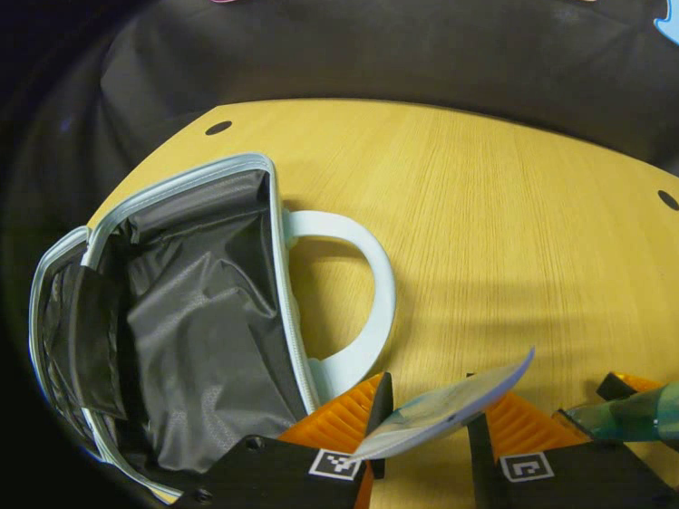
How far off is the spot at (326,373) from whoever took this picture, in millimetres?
Around 164 millimetres.

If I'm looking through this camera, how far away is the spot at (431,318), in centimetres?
The spot at (431,318) sits about 19.8 centimetres away.

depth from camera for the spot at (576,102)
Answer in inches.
10.6 inches, roughly.

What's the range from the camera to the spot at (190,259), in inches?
Maybe 10.0 inches.

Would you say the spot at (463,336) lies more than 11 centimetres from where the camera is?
yes

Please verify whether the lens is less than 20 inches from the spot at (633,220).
yes

